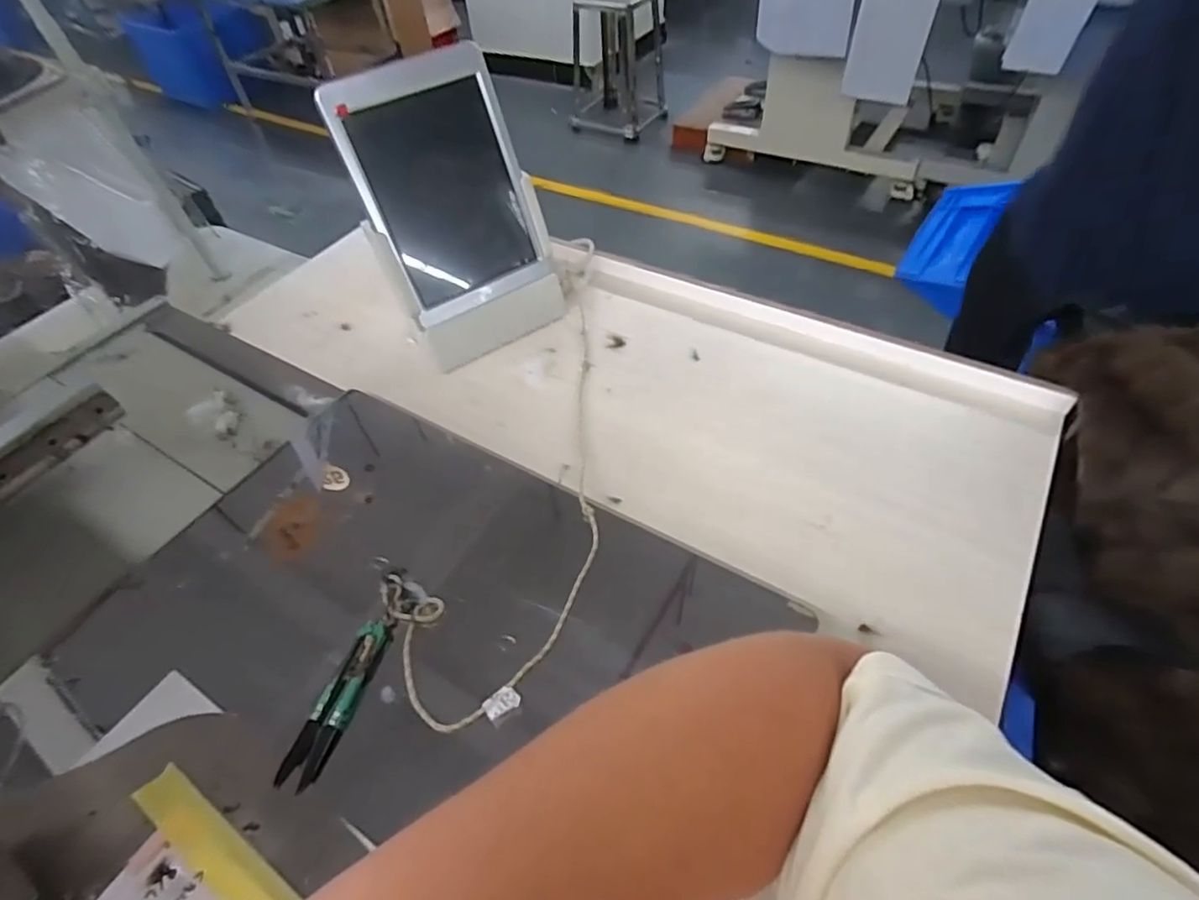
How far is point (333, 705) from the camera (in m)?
0.379
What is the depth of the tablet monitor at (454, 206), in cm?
55.7
